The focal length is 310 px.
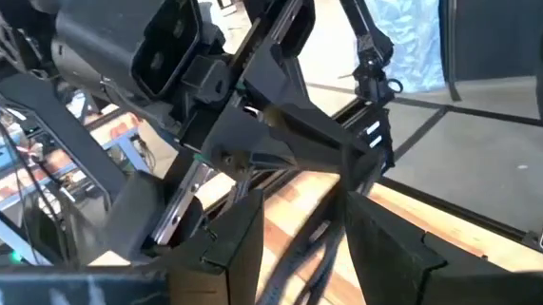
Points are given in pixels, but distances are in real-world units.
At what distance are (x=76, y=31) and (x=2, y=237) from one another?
1.713 m

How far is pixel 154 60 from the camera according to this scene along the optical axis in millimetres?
135

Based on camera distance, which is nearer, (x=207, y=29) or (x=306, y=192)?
(x=207, y=29)

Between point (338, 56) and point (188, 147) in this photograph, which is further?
point (338, 56)

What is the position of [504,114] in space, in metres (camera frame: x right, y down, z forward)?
(1.599, -0.261, 2.048)

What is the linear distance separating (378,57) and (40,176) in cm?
147.5

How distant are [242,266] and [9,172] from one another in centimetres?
175.1

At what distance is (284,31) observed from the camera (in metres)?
0.188

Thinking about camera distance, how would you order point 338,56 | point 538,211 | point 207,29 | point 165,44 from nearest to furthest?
point 165,44 < point 207,29 < point 538,211 < point 338,56

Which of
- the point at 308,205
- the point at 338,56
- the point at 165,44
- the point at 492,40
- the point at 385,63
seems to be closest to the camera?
the point at 165,44

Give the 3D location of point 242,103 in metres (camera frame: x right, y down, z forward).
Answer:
(-0.016, -0.027, 0.172)

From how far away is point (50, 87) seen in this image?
43.3 centimetres

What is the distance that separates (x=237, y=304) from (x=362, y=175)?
0.114 meters

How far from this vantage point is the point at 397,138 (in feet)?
7.433

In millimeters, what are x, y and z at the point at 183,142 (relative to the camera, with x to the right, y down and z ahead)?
(-44, -5, 155)

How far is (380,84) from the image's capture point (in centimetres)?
77.8

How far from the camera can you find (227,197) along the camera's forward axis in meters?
0.660

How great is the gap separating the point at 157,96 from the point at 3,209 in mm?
1742

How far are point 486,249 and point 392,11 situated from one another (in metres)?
2.547

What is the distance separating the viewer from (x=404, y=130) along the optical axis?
2.306 metres

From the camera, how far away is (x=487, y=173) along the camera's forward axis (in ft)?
5.449

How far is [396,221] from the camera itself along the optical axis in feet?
0.259
